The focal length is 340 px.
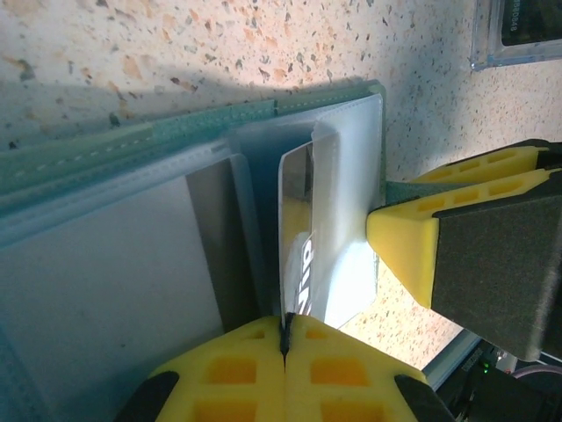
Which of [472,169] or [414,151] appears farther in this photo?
[414,151]

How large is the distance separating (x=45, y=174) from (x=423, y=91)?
6.18 inches

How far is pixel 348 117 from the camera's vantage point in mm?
119

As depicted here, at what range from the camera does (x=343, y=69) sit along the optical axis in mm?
121

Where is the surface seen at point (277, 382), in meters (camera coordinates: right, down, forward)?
(-0.001, 0.030, 0.060)

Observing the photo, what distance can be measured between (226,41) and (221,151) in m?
0.03

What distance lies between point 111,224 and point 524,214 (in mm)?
107

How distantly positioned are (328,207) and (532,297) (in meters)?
0.07

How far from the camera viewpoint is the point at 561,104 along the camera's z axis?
0.36 meters

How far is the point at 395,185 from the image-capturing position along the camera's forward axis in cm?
15.2

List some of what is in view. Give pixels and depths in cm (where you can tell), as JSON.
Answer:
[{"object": "clear plastic box", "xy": [519, 31]}, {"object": "card holder", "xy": [219, 118], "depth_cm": 9.1}, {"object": "dark credit card", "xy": [301, 250], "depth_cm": 10.6}]

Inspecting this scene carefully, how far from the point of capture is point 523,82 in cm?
26.1

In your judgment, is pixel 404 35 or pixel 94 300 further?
pixel 404 35

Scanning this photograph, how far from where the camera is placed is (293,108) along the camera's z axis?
11.0cm

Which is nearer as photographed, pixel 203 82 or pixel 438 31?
pixel 203 82

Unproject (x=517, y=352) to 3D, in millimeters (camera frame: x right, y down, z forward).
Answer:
(77, 46, 110)

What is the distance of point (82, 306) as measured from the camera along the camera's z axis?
0.227 ft

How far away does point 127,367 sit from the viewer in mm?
78
